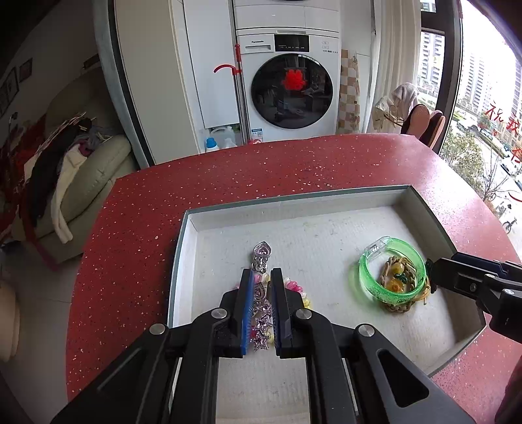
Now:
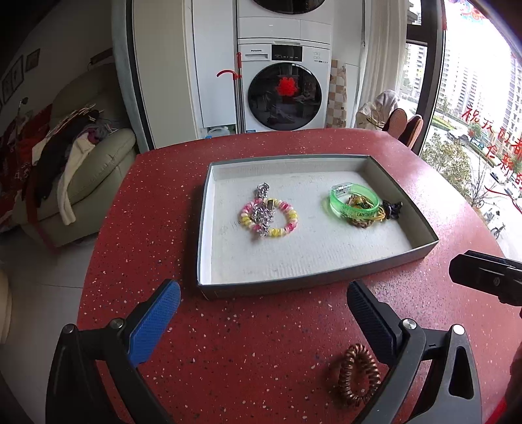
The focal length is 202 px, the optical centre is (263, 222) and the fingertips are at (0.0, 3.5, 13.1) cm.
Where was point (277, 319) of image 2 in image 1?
out of view
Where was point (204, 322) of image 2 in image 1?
out of view
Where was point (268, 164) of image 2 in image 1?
[270, 208]
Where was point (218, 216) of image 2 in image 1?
[197, 299]
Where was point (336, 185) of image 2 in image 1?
[369, 243]
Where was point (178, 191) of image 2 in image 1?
[151, 246]
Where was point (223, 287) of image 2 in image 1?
out of view
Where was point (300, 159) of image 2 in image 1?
[317, 198]
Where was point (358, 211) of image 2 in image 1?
[398, 297]
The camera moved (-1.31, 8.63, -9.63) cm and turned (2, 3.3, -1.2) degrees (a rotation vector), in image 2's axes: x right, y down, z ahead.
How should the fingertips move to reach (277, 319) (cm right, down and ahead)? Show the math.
Same point in image 1: out of view, so can't triangulate
Depth ≈ 17.4 cm
Right of the camera ≈ 1.4 cm
Down from the camera ≈ 9.0 cm
Offset = (right, down, depth) − fingertips = (1.4, 9.0, 17.4) − (0.0, 3.5, 13.1) = (1.4, 5.5, 4.3) cm
If I closed now, would that point be between the fingertips? no
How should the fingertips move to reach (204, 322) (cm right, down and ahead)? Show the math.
Same point in image 1: out of view, so can't triangulate
Depth ≈ 17.2 cm
Right of the camera ≈ -5.7 cm
Down from the camera ≈ 9.6 cm
Offset = (right, down, depth) − fingertips = (-5.7, 9.6, 17.2) − (0.0, 3.5, 13.1) = (-5.7, 6.1, 4.1) cm
If I closed now, would that point be between the fingertips? no
